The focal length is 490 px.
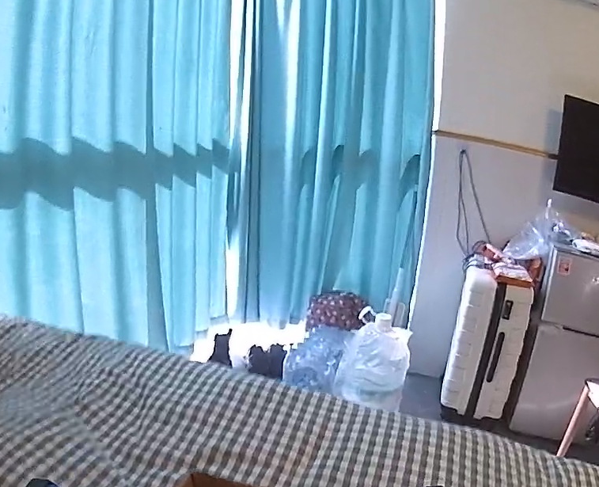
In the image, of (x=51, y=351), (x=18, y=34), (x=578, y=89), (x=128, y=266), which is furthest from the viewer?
(x=578, y=89)

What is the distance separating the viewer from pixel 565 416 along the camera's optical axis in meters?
1.756

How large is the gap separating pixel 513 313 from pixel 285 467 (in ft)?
4.686

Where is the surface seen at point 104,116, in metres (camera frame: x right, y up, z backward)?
(-0.584, 0.419, -1.412)

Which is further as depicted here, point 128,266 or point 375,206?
point 375,206

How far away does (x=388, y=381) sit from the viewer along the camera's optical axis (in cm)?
171.8

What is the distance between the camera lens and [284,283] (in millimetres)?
2546

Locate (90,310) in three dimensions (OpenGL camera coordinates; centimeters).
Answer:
(-66.2, -19.5, -144.8)

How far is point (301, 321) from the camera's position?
100.58 inches

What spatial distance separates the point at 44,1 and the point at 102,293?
94.4 centimetres

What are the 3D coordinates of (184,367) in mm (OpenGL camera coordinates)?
(-193, -207, -787)

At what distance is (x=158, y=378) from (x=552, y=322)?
62.39 inches

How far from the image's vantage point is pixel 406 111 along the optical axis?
225.3 centimetres

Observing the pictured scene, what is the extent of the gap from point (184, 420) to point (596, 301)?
5.562ft

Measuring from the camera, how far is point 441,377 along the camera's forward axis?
7.443 ft

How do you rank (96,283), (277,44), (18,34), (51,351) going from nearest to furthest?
(51,351) < (18,34) < (96,283) < (277,44)

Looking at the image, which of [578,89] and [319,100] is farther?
[319,100]

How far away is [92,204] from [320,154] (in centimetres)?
124.5

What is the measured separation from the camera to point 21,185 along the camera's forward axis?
45.02 inches

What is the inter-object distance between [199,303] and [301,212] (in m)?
0.689

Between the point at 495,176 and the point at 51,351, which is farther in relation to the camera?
the point at 495,176

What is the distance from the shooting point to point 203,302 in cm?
223.5

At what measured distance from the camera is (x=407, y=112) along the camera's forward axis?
2256 millimetres
